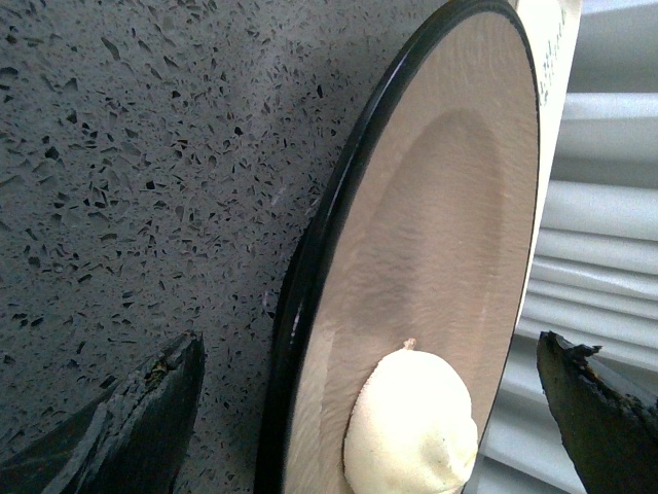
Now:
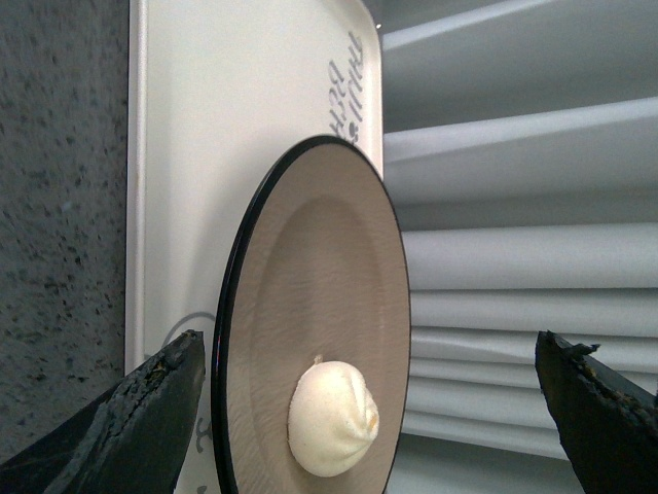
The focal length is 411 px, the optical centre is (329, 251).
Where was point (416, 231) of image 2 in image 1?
[568, 181]
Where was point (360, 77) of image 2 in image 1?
[558, 46]
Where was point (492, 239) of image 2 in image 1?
[641, 198]
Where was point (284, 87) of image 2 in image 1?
hidden
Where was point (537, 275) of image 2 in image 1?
out of view
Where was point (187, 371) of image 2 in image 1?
on the gripper
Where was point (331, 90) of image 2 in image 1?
[544, 62]
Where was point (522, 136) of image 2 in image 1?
out of view
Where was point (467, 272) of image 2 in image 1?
[611, 221]
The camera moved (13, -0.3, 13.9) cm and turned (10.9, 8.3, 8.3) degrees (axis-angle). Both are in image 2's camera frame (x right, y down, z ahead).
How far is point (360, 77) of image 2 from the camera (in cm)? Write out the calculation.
Same point in image 1: (558, 46)
Lens distortion: small
Corrected for the turn = (558, 46) rotated by (-10.9, -8.3, -8.3) degrees = (450, 123)
Disparity in x = 450 - 360 = 90 px
Pixels from centre = 450 - 329 = 121 px
Depth = (focal length * move right - pixels from centre * move ahead) / disparity = (411 * 13 - 121 * 13.9) / 90 = (5343 - 1681.9) / 90 = 3661.1 / 90 = 40.7 cm
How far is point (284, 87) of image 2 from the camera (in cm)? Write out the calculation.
Same point in image 1: hidden, so can't triangulate
Estimated depth: about 27.0 cm
